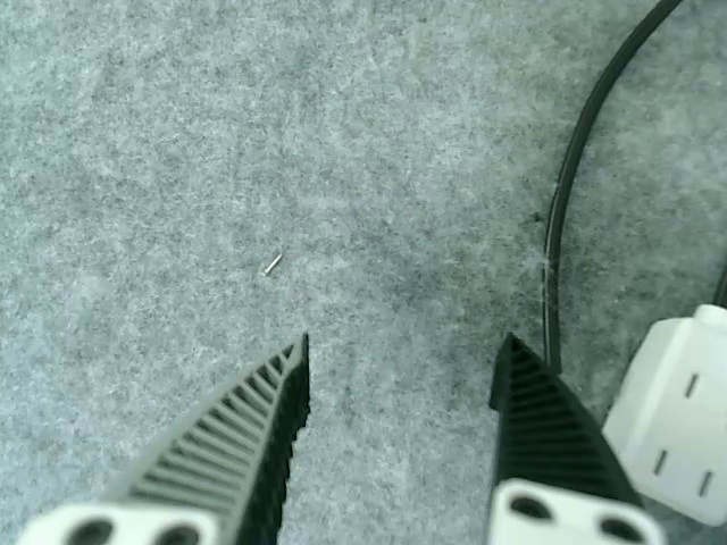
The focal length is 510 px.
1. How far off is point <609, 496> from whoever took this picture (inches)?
2.9 in
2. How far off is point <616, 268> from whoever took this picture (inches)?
6.2 in
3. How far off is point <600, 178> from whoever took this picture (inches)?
6.3 in
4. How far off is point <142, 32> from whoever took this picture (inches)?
7.3 in
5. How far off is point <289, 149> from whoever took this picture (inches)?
6.9 in
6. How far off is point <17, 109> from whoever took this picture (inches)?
7.6 in
